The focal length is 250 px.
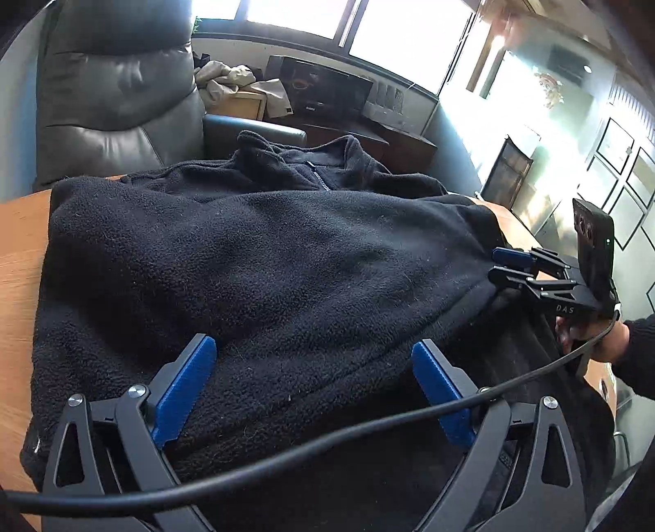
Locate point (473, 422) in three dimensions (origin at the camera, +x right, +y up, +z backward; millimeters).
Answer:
(49, -48, -59)

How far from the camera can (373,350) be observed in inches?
5.47

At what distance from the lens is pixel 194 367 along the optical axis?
88 mm

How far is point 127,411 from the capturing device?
5.1cm

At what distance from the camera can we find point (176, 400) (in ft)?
0.231

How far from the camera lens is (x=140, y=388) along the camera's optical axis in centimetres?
6.3

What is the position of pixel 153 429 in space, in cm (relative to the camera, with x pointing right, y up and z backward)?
(-5.0, -4.8, -5.2)

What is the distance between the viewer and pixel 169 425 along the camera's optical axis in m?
0.061

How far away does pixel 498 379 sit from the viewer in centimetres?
14.4

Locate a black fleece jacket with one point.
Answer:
(266, 254)

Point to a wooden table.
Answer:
(21, 254)

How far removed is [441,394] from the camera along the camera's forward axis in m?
0.082

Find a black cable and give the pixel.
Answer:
(369, 426)
